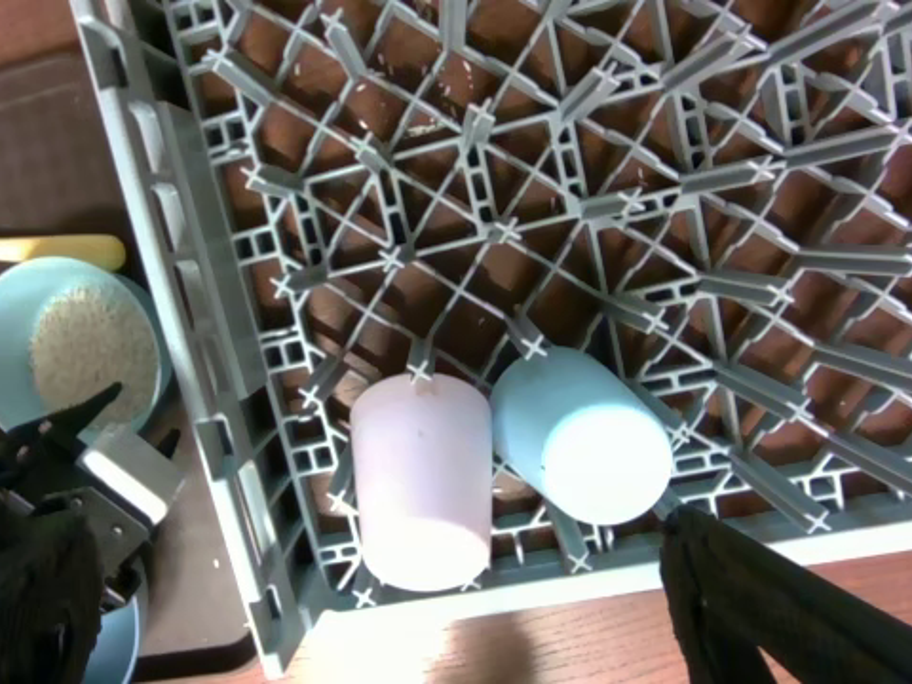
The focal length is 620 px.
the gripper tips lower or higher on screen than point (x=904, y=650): higher
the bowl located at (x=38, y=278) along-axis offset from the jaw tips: 27 cm
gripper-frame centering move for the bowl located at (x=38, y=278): left: 20 cm, down: 5 cm
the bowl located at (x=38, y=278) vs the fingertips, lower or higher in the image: higher
